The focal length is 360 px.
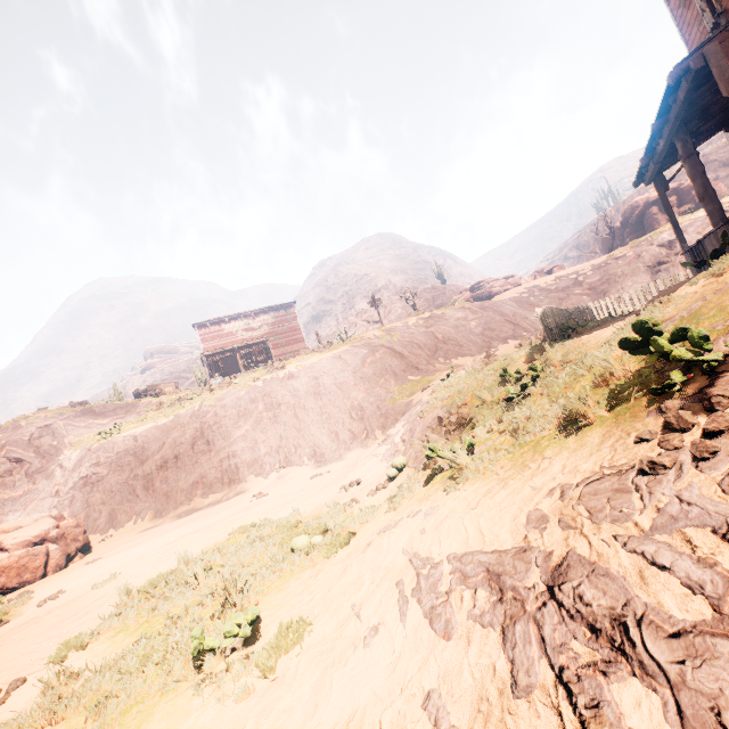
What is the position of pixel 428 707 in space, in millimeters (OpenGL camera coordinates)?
(426, -2274, -2414)

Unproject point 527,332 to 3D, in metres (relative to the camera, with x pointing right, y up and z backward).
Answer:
(10.40, 2.07, -23.19)

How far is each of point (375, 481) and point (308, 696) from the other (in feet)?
20.0

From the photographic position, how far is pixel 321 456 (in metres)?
16.9

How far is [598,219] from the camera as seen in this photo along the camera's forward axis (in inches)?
2450

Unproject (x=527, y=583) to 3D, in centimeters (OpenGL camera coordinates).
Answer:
(109, -146, -242)

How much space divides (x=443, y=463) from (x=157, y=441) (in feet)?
57.5

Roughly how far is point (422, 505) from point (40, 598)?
34.7ft

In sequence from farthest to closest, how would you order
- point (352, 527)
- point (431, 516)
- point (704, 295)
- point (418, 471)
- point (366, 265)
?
point (366, 265)
point (418, 471)
point (352, 527)
point (704, 295)
point (431, 516)

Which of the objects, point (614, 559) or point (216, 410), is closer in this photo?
point (614, 559)

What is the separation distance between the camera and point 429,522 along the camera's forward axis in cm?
400

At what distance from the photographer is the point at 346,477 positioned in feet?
35.1

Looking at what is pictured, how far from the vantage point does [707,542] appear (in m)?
1.90

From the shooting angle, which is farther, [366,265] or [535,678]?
[366,265]

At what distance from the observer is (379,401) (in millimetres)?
18969

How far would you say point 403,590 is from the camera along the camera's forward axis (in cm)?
330

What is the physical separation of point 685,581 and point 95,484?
22.4 m

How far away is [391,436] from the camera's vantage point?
11.8 metres

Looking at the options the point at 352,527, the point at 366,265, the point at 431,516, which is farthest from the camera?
the point at 366,265

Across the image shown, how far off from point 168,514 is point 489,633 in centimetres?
1703

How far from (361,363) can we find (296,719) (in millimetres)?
19151

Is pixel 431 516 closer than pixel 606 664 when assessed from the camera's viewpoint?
No

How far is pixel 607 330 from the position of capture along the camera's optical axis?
21.7 ft
